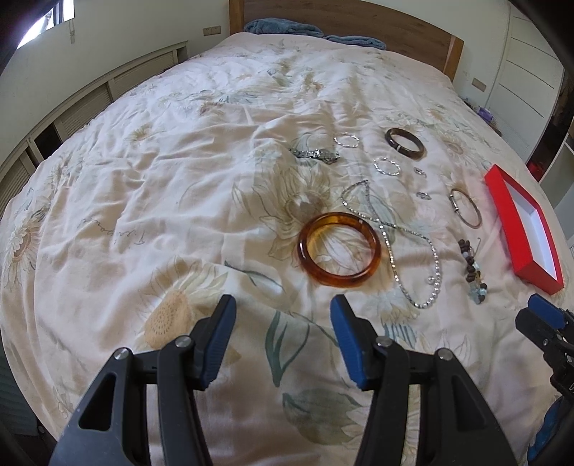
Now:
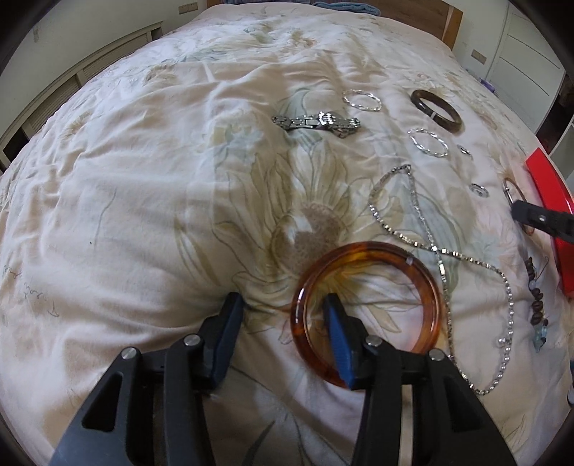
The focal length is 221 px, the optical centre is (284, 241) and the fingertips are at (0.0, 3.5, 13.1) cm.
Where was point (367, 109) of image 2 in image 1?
[348, 146]
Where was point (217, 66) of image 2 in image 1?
[253, 111]
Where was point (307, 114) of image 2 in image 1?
[308, 149]
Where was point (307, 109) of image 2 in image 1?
[309, 147]
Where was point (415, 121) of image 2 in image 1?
[380, 153]
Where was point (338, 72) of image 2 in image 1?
[333, 118]
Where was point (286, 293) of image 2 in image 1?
[293, 230]
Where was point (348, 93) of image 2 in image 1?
[337, 134]
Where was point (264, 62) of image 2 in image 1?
[284, 110]
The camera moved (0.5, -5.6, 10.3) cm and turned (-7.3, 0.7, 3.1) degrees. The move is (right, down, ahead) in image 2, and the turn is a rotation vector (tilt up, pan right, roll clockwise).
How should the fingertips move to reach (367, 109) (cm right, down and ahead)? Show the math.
In image 1: (348, 146)
Lens distortion: too large to triangulate
Estimated depth ≈ 16.2 cm
Right of the camera ≈ 7.5 cm
Down from the camera ≈ -11.8 cm
From the fingertips = (right, down, depth) - fingertips = (7.5, -11.8, 16.2) - (0.0, 3.5, 13.1) = (7.5, -15.3, 3.1) cm
Between the fingers? no
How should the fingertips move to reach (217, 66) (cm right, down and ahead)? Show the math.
In image 1: (253, 111)
Lens distortion: too large to triangulate
Estimated depth ≈ 16.6 cm
Right of the camera ≈ -6.9 cm
Down from the camera ≈ -17.9 cm
From the fingertips = (right, down, depth) - fingertips = (-6.9, -17.9, 16.6) - (0.0, 3.5, 13.1) = (-6.9, -21.4, 3.5) cm
Between the fingers? no
